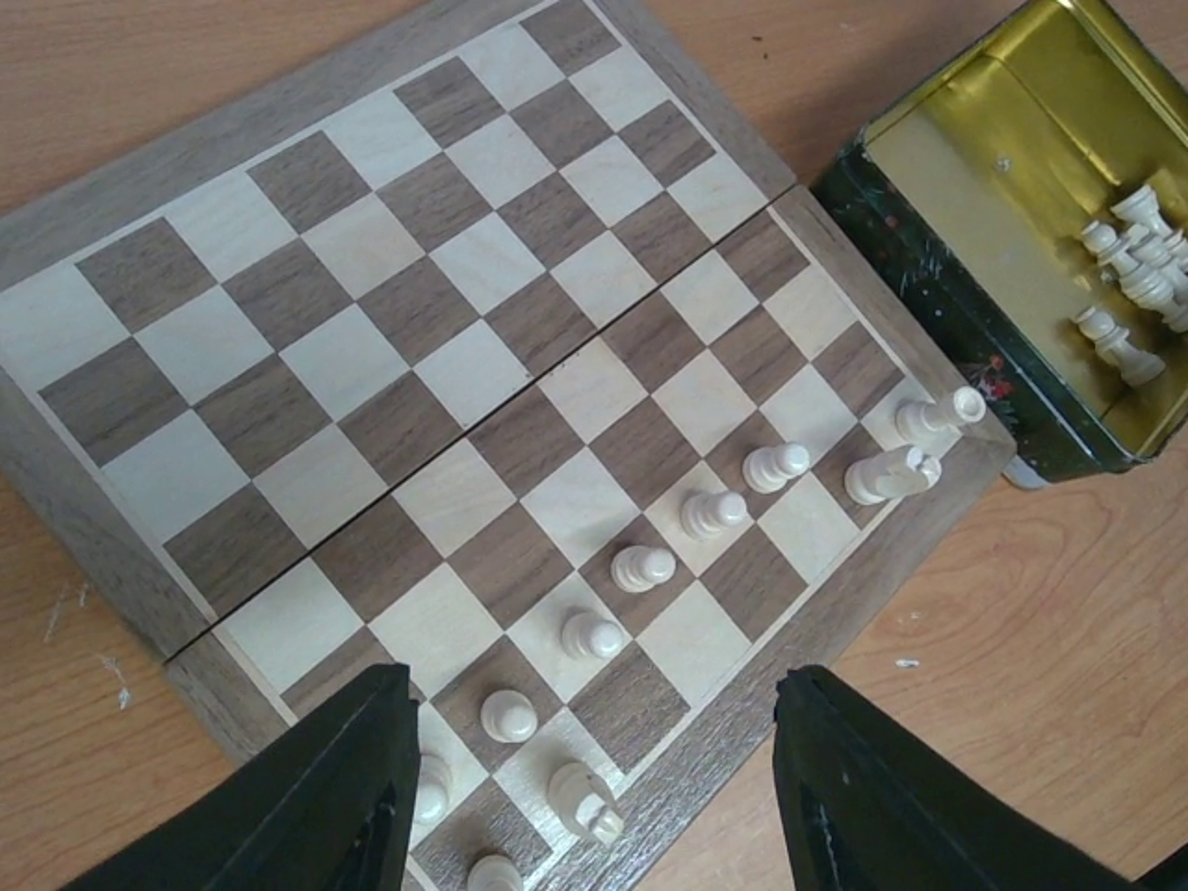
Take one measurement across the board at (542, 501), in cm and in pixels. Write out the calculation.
True size ≈ 28.4 cm
Edge pixels: (221, 110), (749, 754)
Size in the image = sqrt((749 - 221)^2 + (754 - 110)^2) = 833 px
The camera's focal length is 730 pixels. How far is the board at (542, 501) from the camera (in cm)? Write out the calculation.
Distance = focal length * true size / size in the image = 730 * 28.4 / 833 = 24.9 cm
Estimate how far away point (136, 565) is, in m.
0.210
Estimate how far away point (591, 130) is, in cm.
28.0
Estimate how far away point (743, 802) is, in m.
0.260
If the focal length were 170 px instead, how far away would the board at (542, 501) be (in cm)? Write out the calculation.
Distance = focal length * true size / size in the image = 170 * 28.4 / 833 = 5.8 cm
